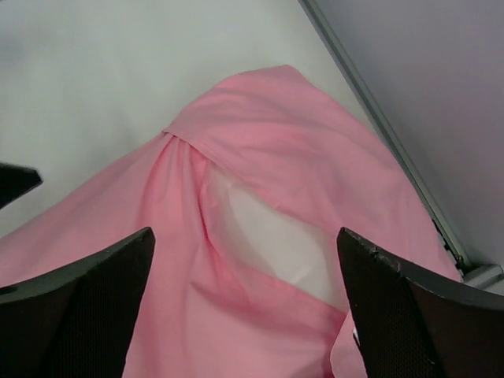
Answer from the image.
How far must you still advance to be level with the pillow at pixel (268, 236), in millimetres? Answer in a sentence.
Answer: Projected onto the approach axis, the distance from the fingertips to the pillow at pixel (268, 236) comes to 100 millimetres.
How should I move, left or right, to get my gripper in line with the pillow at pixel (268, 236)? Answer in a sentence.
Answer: The side of the gripper that the pillow at pixel (268, 236) is on is the right.
